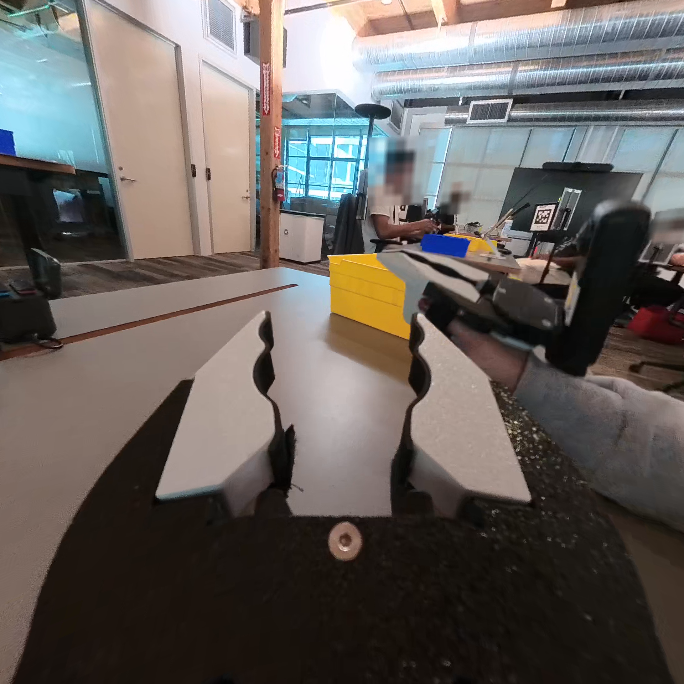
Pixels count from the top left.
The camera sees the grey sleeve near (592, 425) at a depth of 21 cm.
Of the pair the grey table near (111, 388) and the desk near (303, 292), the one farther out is the desk.
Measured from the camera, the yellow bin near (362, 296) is 48 cm away.
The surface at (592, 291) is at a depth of 19 cm.
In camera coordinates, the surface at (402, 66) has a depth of 403 cm.
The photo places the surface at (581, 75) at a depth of 368 cm.
